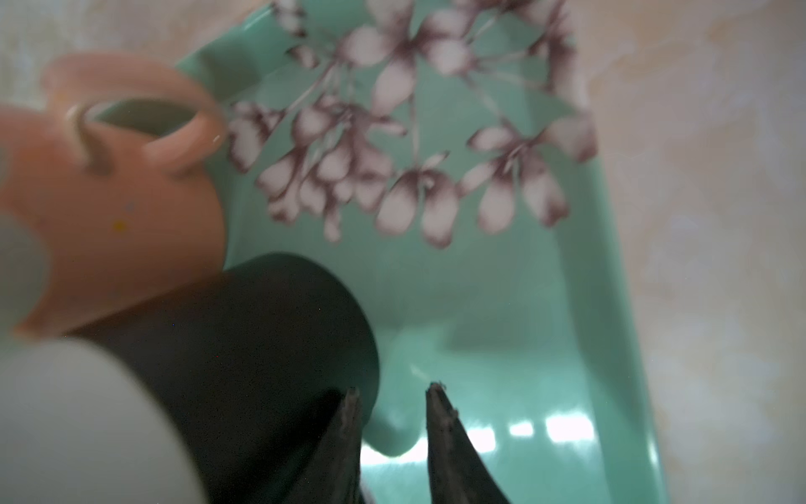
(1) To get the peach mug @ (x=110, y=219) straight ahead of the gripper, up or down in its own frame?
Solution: Up
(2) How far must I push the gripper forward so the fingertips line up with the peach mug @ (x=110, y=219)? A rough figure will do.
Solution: 2 centimetres
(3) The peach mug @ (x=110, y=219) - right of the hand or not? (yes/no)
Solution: No
